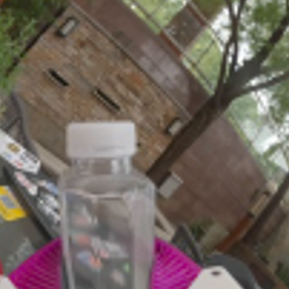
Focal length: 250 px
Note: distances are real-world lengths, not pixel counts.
how far between point (x=172, y=158) and point (x=75, y=92)
Roughly is fine. Spell it out.
Answer: one hundred eighty-three centimetres
Check: point (x=75, y=92) nearer than 240 centimetres to camera?
Answer: no
Tell me how far into the scene point (x=141, y=121) sits, measured from the camera. Roughly is fine. Spell it out.
Answer: three hundred sixty-four centimetres
Camera-to-point (x=172, y=158) range? Roughly is fine. Spell it out.
Answer: three hundred ninety-eight centimetres
what depth is point (x=58, y=35) at
Roughly is fine. Spell it out.
Answer: two hundred eighty-one centimetres
